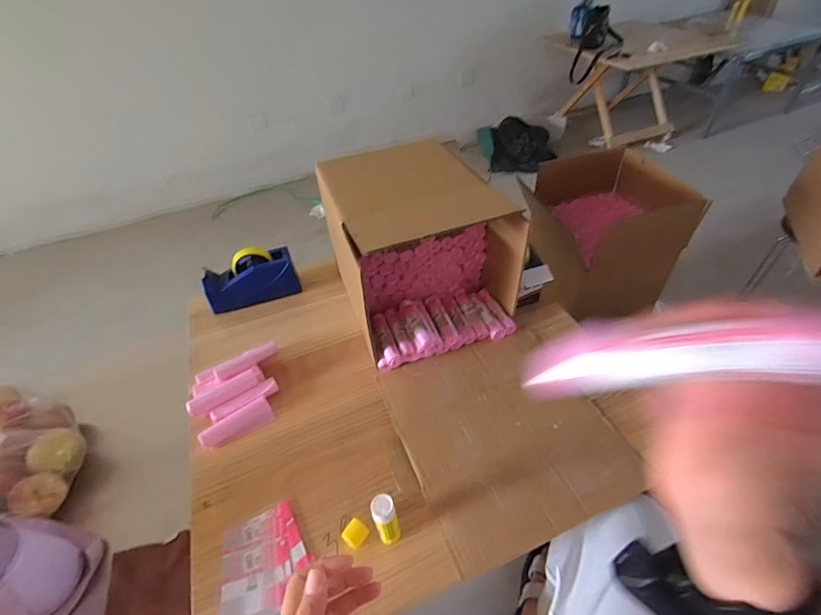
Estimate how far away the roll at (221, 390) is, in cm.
73.4
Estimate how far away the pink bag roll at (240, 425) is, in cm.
71.3
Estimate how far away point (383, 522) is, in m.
0.53
